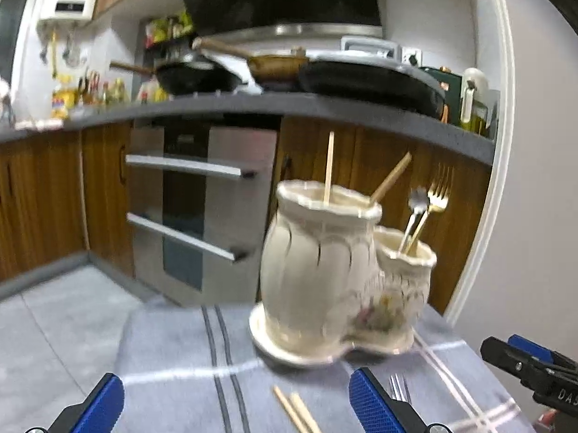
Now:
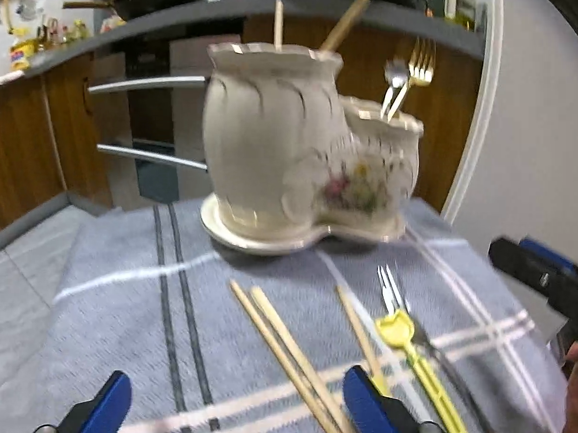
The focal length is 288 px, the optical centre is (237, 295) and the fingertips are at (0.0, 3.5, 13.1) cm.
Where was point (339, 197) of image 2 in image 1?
[365, 322]
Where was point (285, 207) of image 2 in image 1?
[323, 332]
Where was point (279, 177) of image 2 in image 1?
[324, 312]
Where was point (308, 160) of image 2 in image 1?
[348, 299]
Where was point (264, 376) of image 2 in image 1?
out of view
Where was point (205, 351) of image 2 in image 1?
out of view
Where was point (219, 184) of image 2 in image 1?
[273, 310]
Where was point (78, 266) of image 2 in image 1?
[137, 356]
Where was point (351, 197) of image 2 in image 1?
[374, 321]
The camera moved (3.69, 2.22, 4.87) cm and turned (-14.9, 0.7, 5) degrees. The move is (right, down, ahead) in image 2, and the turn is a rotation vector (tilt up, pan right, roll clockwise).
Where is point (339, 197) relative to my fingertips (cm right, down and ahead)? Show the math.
Same point in image 1: (365, 322)
Lens distortion: too large to triangulate
Depth ~ 19.1 cm
Right of the camera ~ 7.4 cm
Down from the camera ~ -7.0 cm
From the fingertips = (right, down, depth) - fingertips = (7.4, -7.0, 19.1) - (0.0, 3.5, 13.1) = (7.4, -10.5, 6.0) cm
If I closed now, would that point be between the fingertips? no
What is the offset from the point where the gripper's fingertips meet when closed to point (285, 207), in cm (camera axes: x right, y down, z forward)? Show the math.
Same point in image 1: (323, 332)
Lens distortion: too large to triangulate
Depth ~ 17.9 cm
Right of the camera ~ 3.1 cm
Down from the camera ~ -5.7 cm
From the fingertips = (right, down, depth) - fingertips = (3.1, -5.7, 17.9) - (0.0, 3.5, 13.1) = (3.1, -9.2, 4.8) cm
If I closed now, would that point be between the fingertips? no
